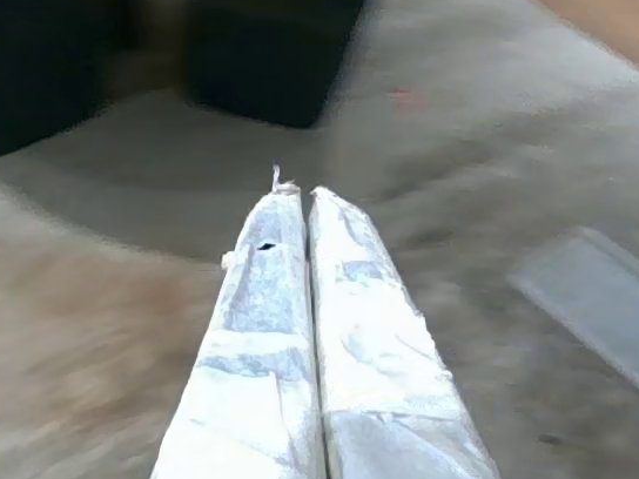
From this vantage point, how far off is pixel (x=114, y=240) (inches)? about 39 inches
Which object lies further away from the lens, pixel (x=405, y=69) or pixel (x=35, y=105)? pixel (x=405, y=69)
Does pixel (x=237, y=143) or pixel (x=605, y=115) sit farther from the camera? pixel (x=605, y=115)
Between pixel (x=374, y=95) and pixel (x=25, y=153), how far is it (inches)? about 23 inches
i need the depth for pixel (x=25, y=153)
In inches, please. about 43 inches
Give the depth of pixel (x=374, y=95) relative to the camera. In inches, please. about 52 inches
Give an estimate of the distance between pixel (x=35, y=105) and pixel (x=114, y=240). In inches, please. about 10 inches
